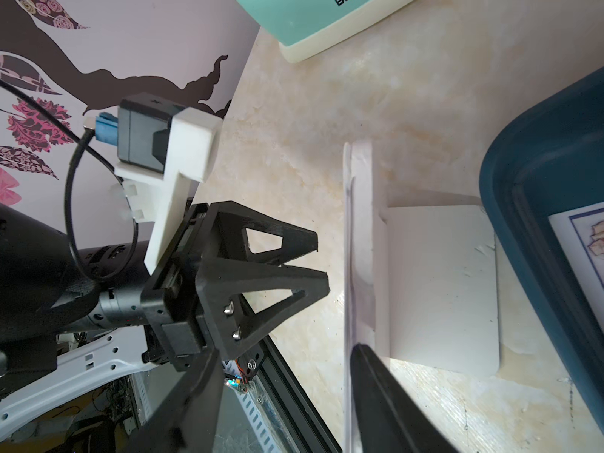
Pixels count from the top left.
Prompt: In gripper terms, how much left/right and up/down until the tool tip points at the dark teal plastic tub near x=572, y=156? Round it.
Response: 23 cm to the right; 4 cm up

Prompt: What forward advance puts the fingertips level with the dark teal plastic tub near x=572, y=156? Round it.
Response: 14 cm

